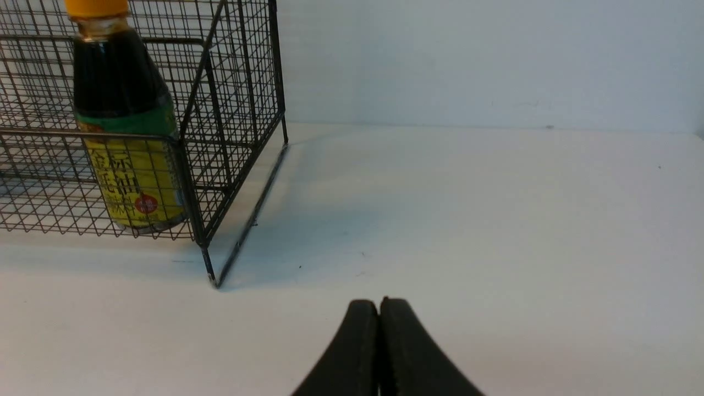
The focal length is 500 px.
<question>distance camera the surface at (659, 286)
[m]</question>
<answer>0.335 m or so.</answer>
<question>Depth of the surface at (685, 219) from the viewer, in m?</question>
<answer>Maybe 0.392 m.</answer>
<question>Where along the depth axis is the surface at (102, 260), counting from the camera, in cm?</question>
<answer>Estimated at 38.0 cm.</answer>
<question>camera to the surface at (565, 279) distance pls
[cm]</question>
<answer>Looks like 34.4 cm.</answer>
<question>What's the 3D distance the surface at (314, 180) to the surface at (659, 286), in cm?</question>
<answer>My estimate is 28.6 cm.</answer>
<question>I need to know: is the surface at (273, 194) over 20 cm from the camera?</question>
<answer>yes</answer>
